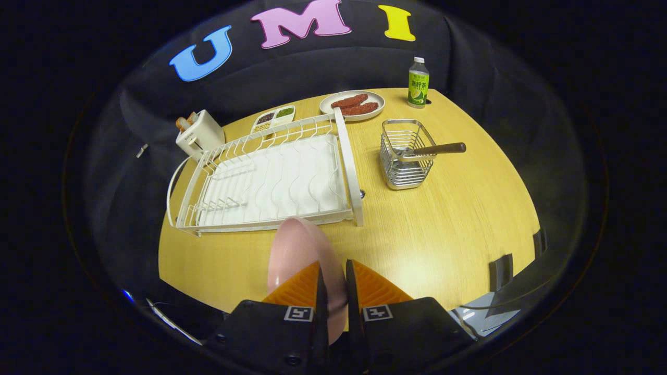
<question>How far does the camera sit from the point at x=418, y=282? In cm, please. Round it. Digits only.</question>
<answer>21</answer>
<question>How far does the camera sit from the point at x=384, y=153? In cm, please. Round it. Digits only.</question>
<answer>29</answer>
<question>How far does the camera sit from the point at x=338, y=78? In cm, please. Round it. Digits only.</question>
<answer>54</answer>
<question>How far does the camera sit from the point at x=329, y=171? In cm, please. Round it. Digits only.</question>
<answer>35</answer>
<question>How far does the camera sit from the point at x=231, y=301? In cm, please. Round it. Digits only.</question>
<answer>23</answer>
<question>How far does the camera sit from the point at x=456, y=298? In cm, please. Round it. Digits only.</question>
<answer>17</answer>
